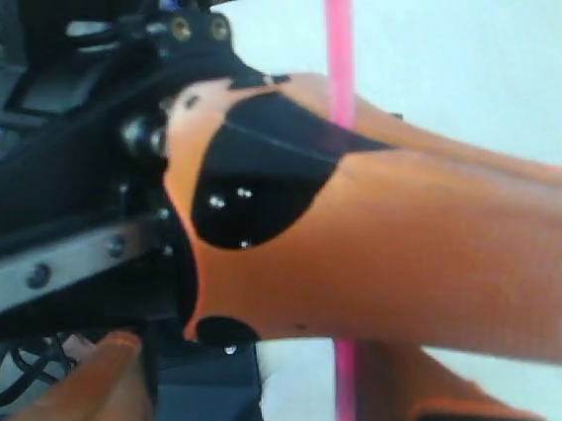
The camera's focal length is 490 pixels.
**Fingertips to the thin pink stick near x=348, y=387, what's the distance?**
0.024 metres

